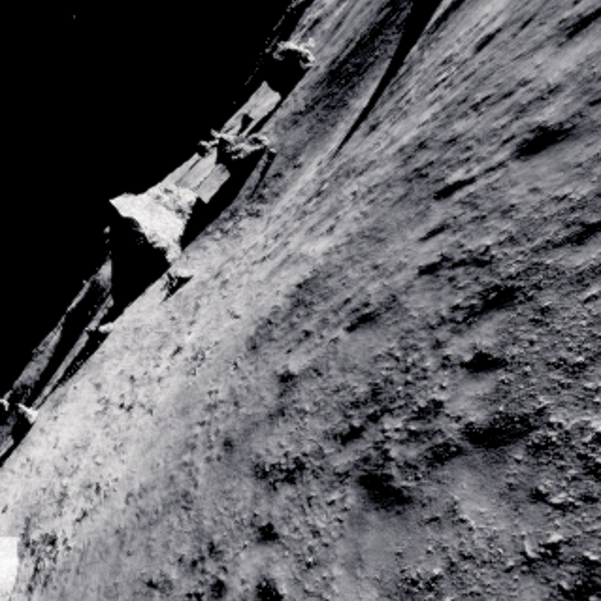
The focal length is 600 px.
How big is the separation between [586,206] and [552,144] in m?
2.07

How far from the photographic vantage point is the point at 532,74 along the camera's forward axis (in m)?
11.8

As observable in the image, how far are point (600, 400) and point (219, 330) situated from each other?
17073 mm

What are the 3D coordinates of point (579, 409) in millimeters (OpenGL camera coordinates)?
(2587, -1025, -5725)

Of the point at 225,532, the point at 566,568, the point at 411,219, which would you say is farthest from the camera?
the point at 411,219

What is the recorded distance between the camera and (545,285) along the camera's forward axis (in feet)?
23.9

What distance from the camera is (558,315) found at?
266 inches

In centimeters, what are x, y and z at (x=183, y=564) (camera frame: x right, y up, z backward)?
(-213, -478, -1064)

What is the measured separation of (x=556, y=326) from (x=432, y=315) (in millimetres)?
2553

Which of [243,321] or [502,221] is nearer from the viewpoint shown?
[502,221]

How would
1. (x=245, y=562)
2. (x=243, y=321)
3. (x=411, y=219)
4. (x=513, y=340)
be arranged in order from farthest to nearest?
(x=243, y=321) > (x=411, y=219) > (x=245, y=562) > (x=513, y=340)

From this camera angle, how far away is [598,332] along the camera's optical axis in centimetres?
612

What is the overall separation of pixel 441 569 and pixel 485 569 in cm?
53

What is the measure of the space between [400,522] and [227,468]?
581cm

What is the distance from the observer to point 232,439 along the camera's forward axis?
41.4 feet

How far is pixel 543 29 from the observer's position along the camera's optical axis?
1280 centimetres

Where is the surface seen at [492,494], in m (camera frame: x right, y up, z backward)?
(1.87, -1.91, -5.94)

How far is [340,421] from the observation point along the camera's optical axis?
9.35 metres

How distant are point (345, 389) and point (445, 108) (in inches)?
351

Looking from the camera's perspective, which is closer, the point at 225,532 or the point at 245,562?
the point at 245,562

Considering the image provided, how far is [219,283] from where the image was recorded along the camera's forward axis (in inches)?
1294

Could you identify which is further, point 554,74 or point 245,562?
point 554,74

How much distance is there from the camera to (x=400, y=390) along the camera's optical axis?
8.50 m
